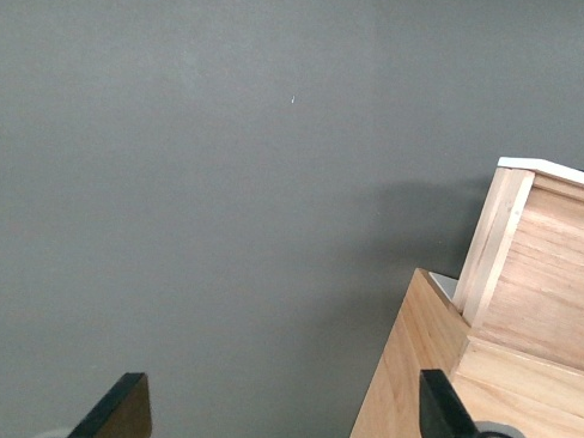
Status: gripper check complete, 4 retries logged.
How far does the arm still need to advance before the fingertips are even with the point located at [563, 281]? About 29.0 cm.
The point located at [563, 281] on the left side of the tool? No.
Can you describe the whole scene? A plain grey surface takes up most of the view, with a soft shadow falling across it. Light wooden structures with a white top edge stand at the lower right. Dark gripper parts poke in along the bottom edge.
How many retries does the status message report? The status message reports 4 retries.
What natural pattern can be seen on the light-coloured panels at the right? The panels show a wood grain pattern.
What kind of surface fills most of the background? A plain, dark grey surface fills most of the background.
